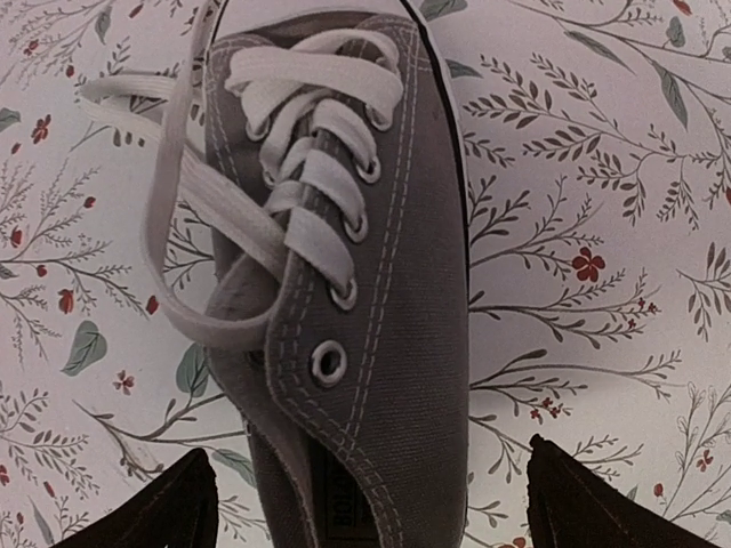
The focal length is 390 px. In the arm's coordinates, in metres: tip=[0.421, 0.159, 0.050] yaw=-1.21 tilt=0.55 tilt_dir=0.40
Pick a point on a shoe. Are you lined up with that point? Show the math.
Shoe: at (328, 183)
Spot straight below the gripper: (372, 471)
Gap right in the picture ≈ -0.007 m
Gap up in the picture ≈ 0.069 m
Picture right, in the arm's axes = (cos(yaw), sin(yaw)) = (cos(-1.21), sin(-1.21)) = (0.353, -0.936)
Picture up, in the arm's axes = (-sin(yaw), cos(yaw)) = (0.936, 0.353)
Move = gap right × picture right + gap up × picture up = -0.007 × (0.353, -0.936) + 0.069 × (0.936, 0.353) = (0.062, 0.031) m
Goal = tip + move = (0.421, 0.159) + (0.062, 0.031) = (0.483, 0.190) m
Distance to move = √(0.062² + 0.031²) = 0.069 m
Lined up (within 0.02 m)? 0.069 ≥ 0.02, so no
